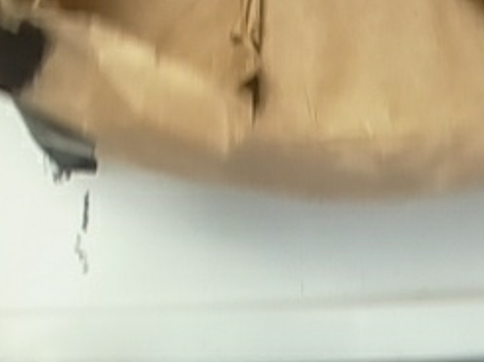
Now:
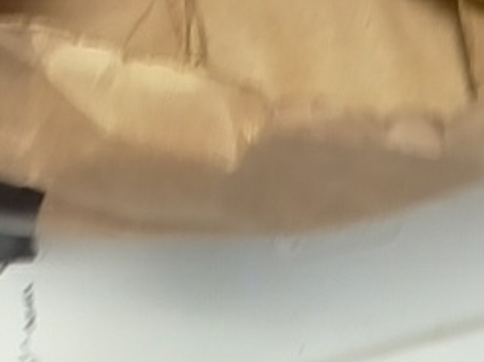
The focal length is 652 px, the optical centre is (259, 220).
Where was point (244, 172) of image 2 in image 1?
[235, 162]
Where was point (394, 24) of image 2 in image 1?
[438, 18]
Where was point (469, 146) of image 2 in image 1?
[404, 174]
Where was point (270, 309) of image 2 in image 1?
[280, 251]
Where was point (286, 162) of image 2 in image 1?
[266, 159]
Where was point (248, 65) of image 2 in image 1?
[300, 36]
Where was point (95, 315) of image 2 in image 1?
[137, 228]
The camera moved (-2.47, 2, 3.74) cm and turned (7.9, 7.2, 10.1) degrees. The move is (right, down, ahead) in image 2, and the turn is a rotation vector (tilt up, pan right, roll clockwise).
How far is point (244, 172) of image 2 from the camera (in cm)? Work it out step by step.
Match in image 1: (235, 162)
Lens distortion: small
Corrected for the turn = (235, 162) rotated by (-7.9, -7.2, -10.1) degrees = (151, 264)
Parallax in x = 151 - 244 = -93 px
Pixels from centre = 151 - 259 = -108 px
Depth = (focal length × move right - pixels from centre × move ahead) / parallax = (652 × (-2.47) - (-108) × 3.74) / (-93) = (-1610.44 - (-403.92)) / (-93) = -1206.52 / (-93) = 13.0 cm
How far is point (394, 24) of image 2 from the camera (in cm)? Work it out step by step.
Match in image 1: (438, 18)
Lens distortion: small
Corrected for the turn = (438, 18) rotated by (-7.9, -7.2, -10.1) degrees = (320, 97)
Parallax in x = 320 - 394 = -74 px
Pixels from centre = 320 - 259 = 61 px
Depth = (focal length × move right - pixels from centre × move ahead) / parallax = (652 × (-2.47) - 61 × 3.74) / (-74) = (-1610.44 - 228.14) / (-74) = -1838.58 / (-74) = 24.8 cm
